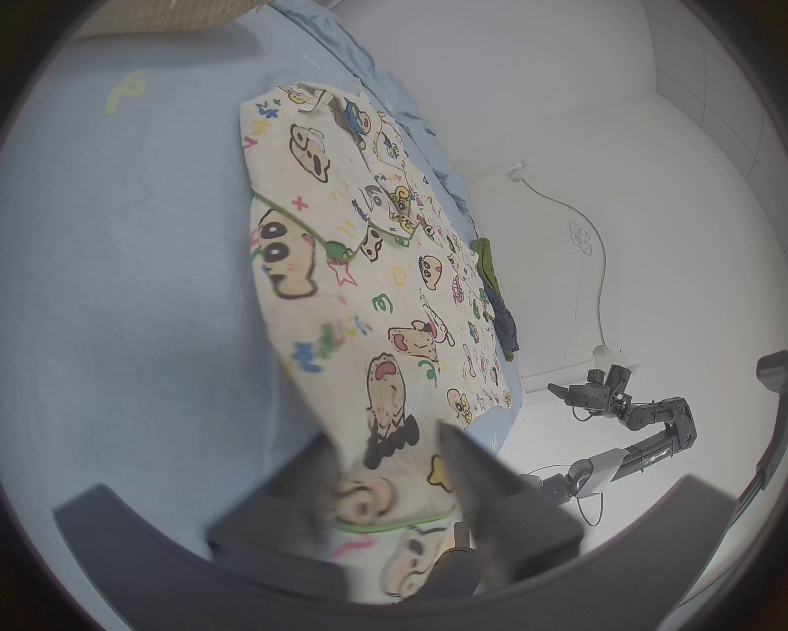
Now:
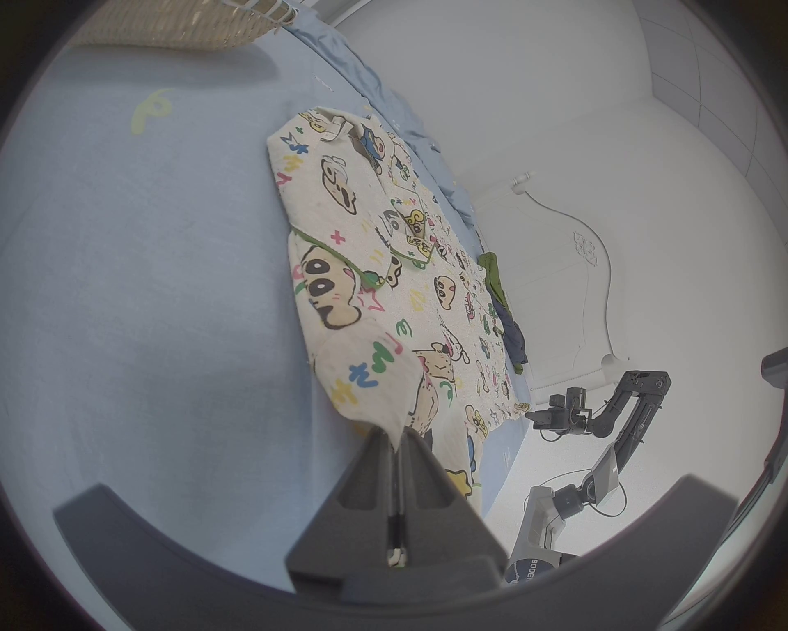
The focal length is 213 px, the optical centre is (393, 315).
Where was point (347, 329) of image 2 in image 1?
[300, 300]
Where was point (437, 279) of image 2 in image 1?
[423, 258]
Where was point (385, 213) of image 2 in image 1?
[367, 188]
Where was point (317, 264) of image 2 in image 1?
[272, 228]
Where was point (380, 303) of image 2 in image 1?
[352, 277]
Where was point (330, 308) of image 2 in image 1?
[283, 277]
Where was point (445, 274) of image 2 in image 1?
[431, 254]
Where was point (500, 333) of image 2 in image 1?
[491, 319]
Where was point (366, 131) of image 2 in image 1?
[349, 105]
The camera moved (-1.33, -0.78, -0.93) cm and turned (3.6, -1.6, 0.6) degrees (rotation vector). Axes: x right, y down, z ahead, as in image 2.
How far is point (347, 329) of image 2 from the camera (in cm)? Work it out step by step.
In image 1: (300, 300)
Lens distortion: small
Without the rotation = (300, 300) rotated by (-3.6, 1.6, -0.6) degrees = (307, 314)
Disparity in x = 307 - 347 = -40 px
Pixels from centre = 307 - 393 = -86 px
Depth = (focal length * move right - pixels from centre * move ahead) / disparity = (213 * (-1.33) - (-86) * (-0.93)) / (-40) = (-283.29 - 79.98) / (-40) = -363.27 / (-40) = 9.1 cm
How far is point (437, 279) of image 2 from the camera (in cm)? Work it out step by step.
In image 1: (423, 258)
Lens distortion: small
Without the rotation = (423, 258) rotated by (-3.6, 1.6, -0.6) degrees = (428, 272)
Disparity in x = 428 - 437 = -9 px, too small to triangulate
Depth ≈ 27.6 cm
